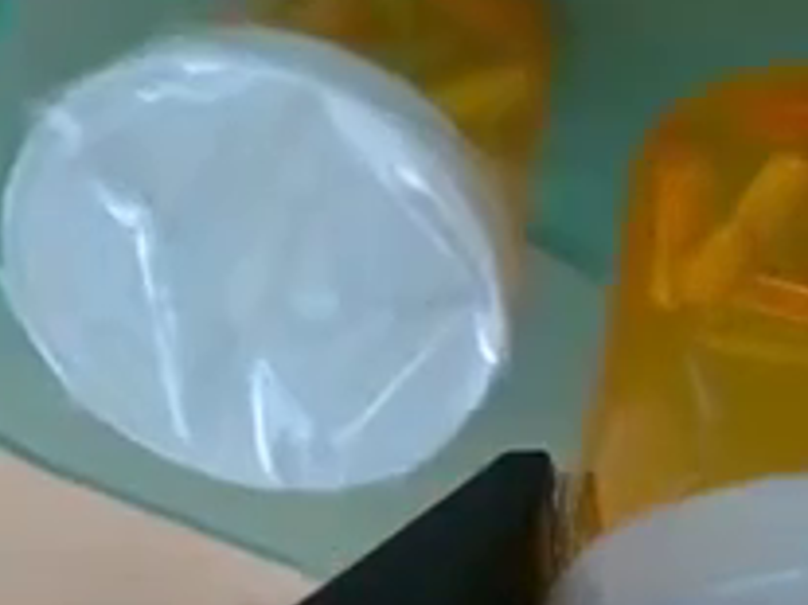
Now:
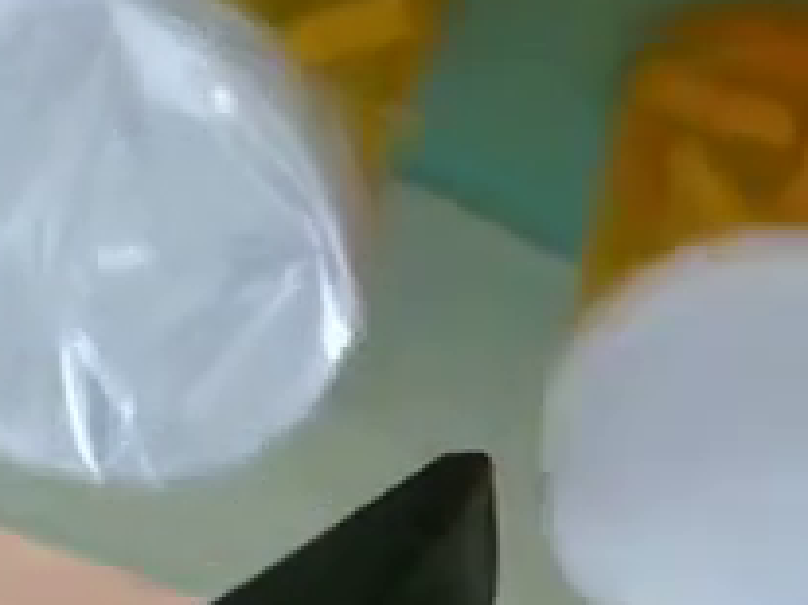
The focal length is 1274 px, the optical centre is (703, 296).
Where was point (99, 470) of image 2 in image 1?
[278, 479]
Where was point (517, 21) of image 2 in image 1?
[617, 96]
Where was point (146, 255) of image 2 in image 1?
[331, 300]
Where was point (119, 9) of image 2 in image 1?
[331, 99]
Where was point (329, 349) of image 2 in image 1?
[477, 384]
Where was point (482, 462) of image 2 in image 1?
on the gripper
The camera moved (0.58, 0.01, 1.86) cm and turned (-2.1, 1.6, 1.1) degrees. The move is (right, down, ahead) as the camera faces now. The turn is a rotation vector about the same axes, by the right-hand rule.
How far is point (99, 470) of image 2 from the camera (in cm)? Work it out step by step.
Match in image 1: (278, 479)
Lens distortion: small
Corrected for the turn = (278, 479) rotated by (2.1, -1.6, -1.1) degrees = (243, 442)
Shift in x = 243 − 99 = 144 px
Pixels from centre = 243 − 703 = -460 px
Depth = (focal length × move right − pixels from centre × move ahead) ÷ shift = (1274 × 0.58 − (-460) × 1.86) ÷ 144 = (738.92 − (-855.6)) ÷ 144 = 1594.52 ÷ 144 = 11.1 cm
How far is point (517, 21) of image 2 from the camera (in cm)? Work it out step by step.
Match in image 1: (617, 96)
Lens distortion: small
Corrected for the turn = (617, 96) rotated by (2.1, -1.6, -1.1) degrees = (576, 49)
Shift in x = 576 − 517 = 59 px
Pixels from centre = 576 − 703 = -127 px
Depth = (focal length × move right − pixels from centre × move ahead) ÷ shift = (1274 × 0.58 − (-127) × 1.86) ÷ 59 = (738.92 − (-236.22)) ÷ 59 = 975.14 ÷ 59 = 16.5 cm
